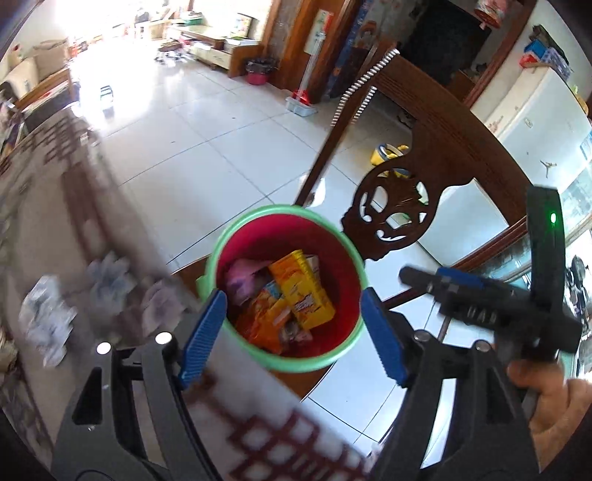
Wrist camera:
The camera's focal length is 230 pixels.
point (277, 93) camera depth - 6.2 ft
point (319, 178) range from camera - 1.7 ft
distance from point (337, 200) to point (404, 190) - 3.3 ft
